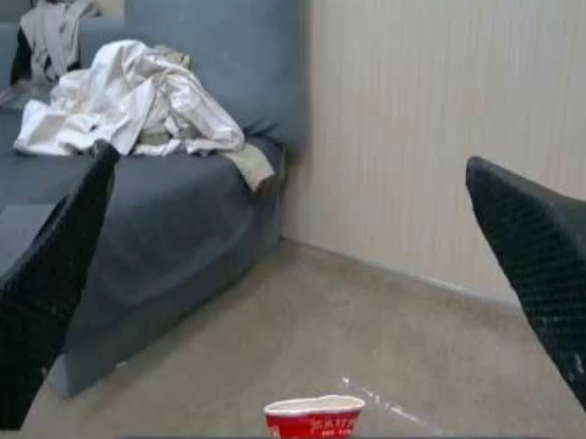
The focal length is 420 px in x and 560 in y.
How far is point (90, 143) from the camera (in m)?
1.011
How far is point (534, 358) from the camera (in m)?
0.836
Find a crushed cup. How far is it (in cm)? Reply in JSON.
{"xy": [314, 416], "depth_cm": 62.6}
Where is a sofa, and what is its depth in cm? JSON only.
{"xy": [176, 211], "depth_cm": 87.6}
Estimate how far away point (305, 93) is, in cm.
120.4
